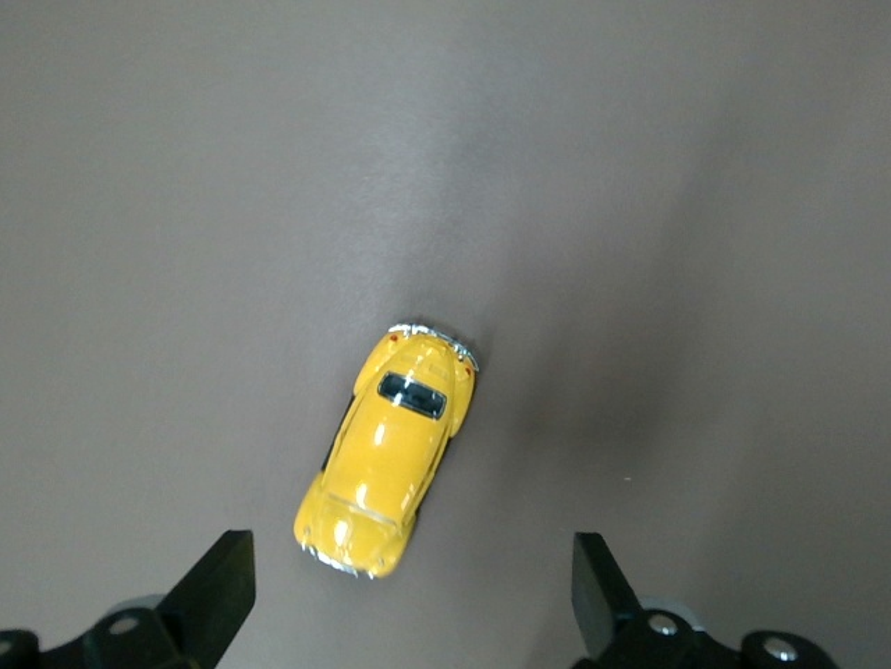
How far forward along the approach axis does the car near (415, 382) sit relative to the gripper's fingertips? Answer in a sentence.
Along where the gripper points, the separation between its tips and the car near (415, 382) is 0.042 metres.
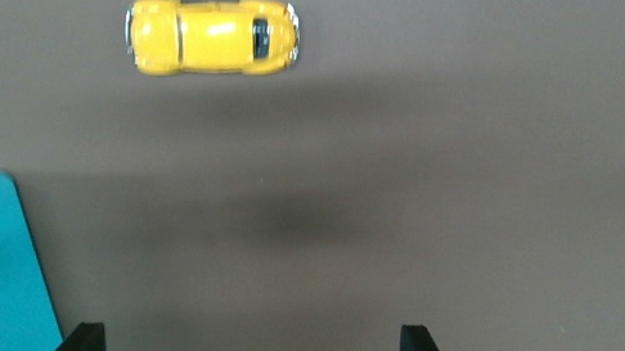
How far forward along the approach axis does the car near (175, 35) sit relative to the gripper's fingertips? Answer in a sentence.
Along where the gripper points, the separation between its tips and the car near (175, 35) is 0.150 metres.
